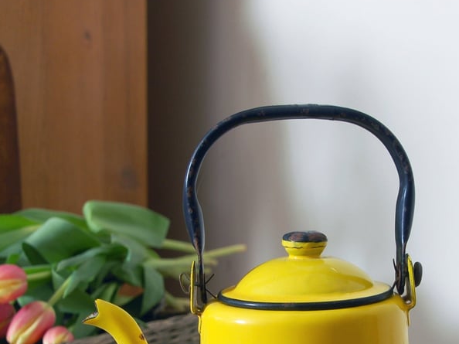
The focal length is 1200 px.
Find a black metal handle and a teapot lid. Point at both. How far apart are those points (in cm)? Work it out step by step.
Black metal handle: at (301, 114), depth ≈ 70.3 cm
Teapot lid: at (306, 280), depth ≈ 69.9 cm
Difference in the image plane ≈ 9.7 cm
Depth difference = 70.3 - 69.9 = 0.4 cm
Total distance = sqrt(difference in the image plane^2 + depth difference^2) = sqrt(9.7^2 + 0.4^2) = 9.7 cm
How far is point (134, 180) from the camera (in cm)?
145.3
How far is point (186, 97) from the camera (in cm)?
148.6
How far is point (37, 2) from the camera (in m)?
1.334
